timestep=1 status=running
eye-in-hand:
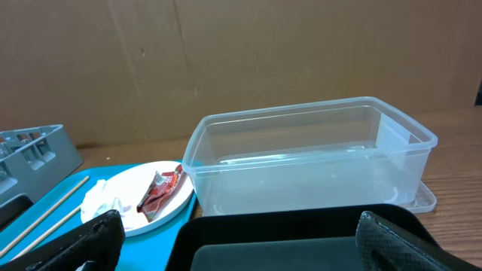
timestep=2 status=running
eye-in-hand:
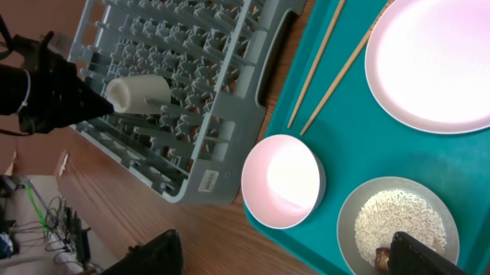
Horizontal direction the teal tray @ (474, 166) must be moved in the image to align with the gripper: left.
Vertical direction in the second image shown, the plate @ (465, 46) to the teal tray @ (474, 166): down.
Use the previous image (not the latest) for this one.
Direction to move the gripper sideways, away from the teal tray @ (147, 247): right.
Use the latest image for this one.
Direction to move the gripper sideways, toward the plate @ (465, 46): right.
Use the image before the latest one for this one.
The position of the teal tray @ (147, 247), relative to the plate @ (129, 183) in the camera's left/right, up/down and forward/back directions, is 8.5 cm right, 6.0 cm down and 13.6 cm back.
